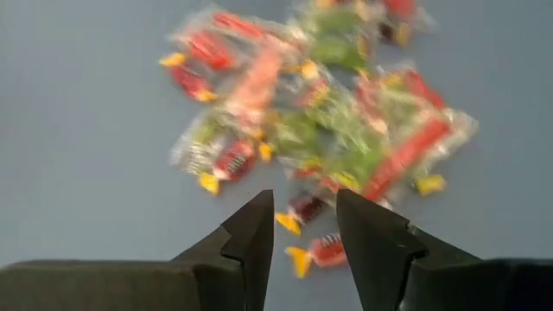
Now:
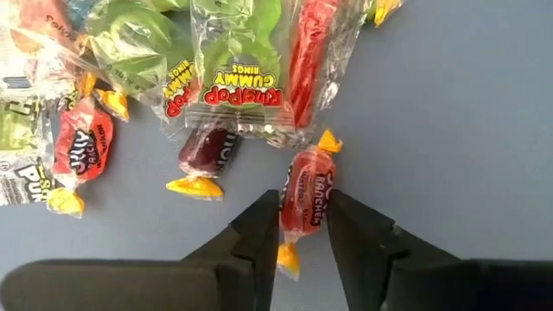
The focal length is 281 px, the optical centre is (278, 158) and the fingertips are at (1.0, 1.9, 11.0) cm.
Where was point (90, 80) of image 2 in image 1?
[261, 135]
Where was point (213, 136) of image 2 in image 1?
[314, 201]
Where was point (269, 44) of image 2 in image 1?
[365, 168]
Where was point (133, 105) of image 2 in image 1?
[274, 159]
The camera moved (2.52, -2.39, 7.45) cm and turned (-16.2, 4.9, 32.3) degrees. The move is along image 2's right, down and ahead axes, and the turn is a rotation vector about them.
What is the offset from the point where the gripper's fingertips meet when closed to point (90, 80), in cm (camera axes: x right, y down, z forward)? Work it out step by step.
Same point in image 1: (261, 135)
Lens distortion: small
Corrected for the turn = (261, 135) rotated by (16.2, -4.9, -32.3) degrees = (203, 75)
Parallax in x = 203 - 90 = 113 px
Pixels from centre = 203 - 278 = -75 px
Depth = (focal length · move right - pixels from centre · move ahead) / parallax = (281 · 2.52 - (-75) · 7.45) / 113 = (708.12 - (-558.75)) / 113 = 1266.87 / 113 = 11.2 cm
Right of the camera = (x - centre x) · depth / focal length = (90 - 278) · 11.2 / 281 = -7.5 cm
Down from the camera = (y - centre y) · depth / focal length = (80 - 158) · 11.2 / 281 = -3.1 cm
From the fingertips = (right, down, depth) - fingertips = (-7.5, -3.1, 11.2) - (1.0, 1.9, 11.0) = (-8.5, -5.0, 0.2) cm
Would closing now pinch that exact spot? no
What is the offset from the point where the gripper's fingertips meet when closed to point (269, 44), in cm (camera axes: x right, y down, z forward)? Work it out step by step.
Same point in image 1: (365, 168)
Lens distortion: small
Corrected for the turn = (365, 168) rotated by (16.2, -4.9, -32.3) degrees = (313, 48)
Parallax in x = 313 - 269 = 44 px
Pixels from centre = 313 - 278 = 35 px
Depth = (focal length · move right - pixels from centre · move ahead) / parallax = (281 · 2.52 - 35 · 7.45) / 44 = (708.12 - 260.75) / 44 = 447.37 / 44 = 10.2 cm
Right of the camera = (x - centre x) · depth / focal length = (269 - 278) · 10.2 / 281 = -0.3 cm
Down from the camera = (y - centre y) · depth / focal length = (44 - 158) · 10.2 / 281 = -4.1 cm
From the fingertips = (right, down, depth) - fingertips = (-0.3, -4.1, 10.2) - (1.0, 1.9, 11.0) = (-1.3, -6.0, -0.8) cm
Would closing now pinch that exact spot? no
